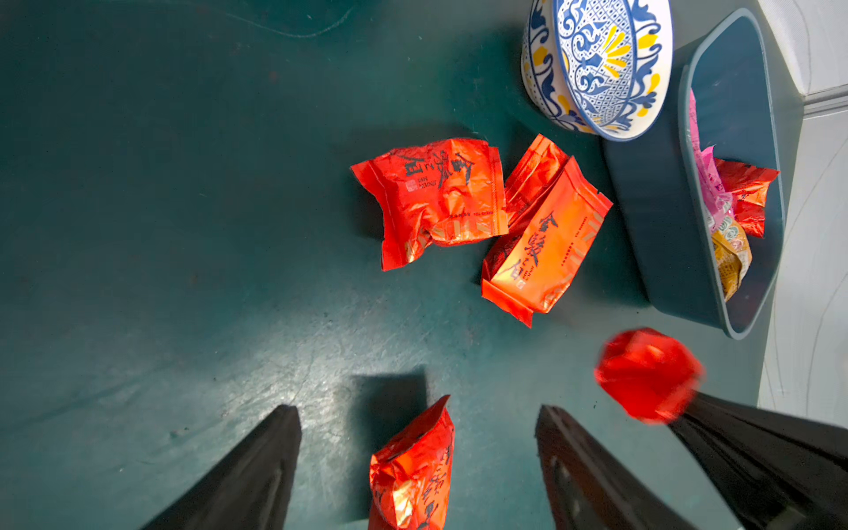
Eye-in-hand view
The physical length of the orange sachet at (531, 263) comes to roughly 0.098 m.
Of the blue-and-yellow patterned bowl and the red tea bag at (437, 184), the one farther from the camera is the blue-and-yellow patterned bowl.
